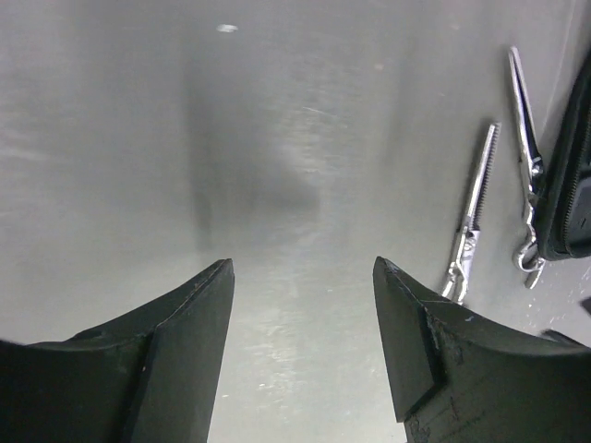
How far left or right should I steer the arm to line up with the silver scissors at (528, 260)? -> 16 cm to the right.
